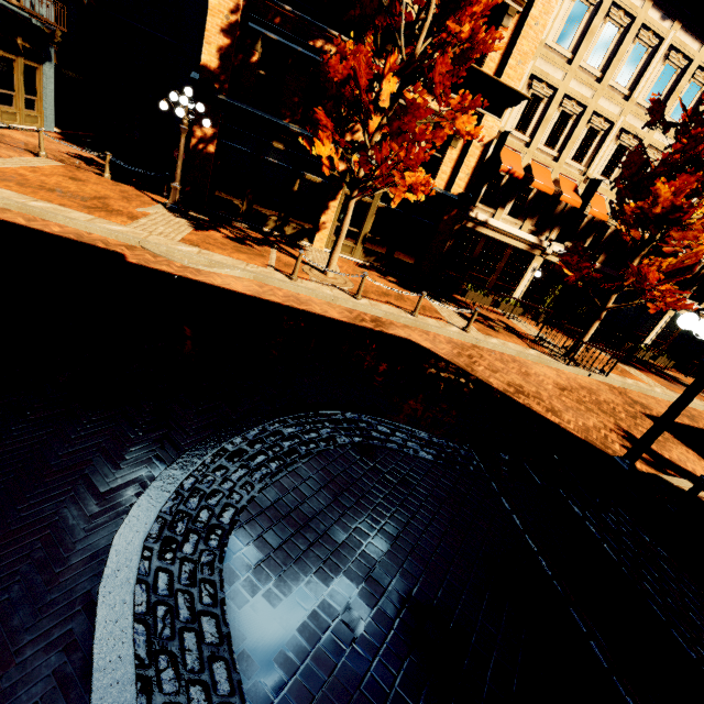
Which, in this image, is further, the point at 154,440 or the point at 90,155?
the point at 90,155

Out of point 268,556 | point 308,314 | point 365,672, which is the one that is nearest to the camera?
point 365,672

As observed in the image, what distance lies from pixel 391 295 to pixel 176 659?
11.5 metres

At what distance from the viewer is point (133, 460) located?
11.7ft

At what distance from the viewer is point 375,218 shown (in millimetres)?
15289

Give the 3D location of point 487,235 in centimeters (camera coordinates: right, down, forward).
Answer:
(649, -554, 1681)

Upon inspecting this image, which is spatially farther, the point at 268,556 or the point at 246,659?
the point at 268,556

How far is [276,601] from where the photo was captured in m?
2.87

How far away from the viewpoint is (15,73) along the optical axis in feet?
47.8

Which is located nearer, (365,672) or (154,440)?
(365,672)

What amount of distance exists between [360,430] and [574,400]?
7.93m

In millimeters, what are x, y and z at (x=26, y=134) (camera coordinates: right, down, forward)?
(-14039, -9383, 15203)

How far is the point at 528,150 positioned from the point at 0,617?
756 inches

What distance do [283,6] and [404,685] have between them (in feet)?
54.0

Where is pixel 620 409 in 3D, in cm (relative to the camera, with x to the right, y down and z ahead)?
(836, 180, 1095)

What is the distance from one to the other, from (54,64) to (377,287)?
20625 mm

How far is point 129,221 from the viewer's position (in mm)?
9602

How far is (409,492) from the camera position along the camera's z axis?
446 cm

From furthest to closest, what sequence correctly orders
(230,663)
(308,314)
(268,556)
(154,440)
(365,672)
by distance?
(308,314) > (154,440) > (268,556) > (365,672) > (230,663)

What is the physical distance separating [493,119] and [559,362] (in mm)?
9846

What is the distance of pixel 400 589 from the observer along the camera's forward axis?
10.7 ft

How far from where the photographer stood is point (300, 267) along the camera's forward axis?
11664 mm

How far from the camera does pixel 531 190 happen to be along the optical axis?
16.2m
